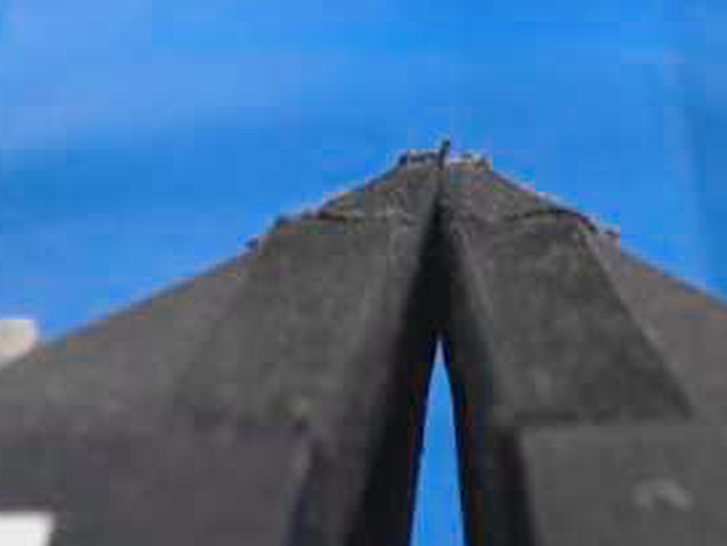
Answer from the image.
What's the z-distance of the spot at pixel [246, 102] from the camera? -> 647 millimetres.
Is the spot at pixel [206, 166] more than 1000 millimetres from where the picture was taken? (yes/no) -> No.
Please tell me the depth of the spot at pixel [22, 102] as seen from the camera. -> 651 millimetres.
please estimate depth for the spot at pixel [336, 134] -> 632 millimetres.
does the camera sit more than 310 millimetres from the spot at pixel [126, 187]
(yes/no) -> Yes.
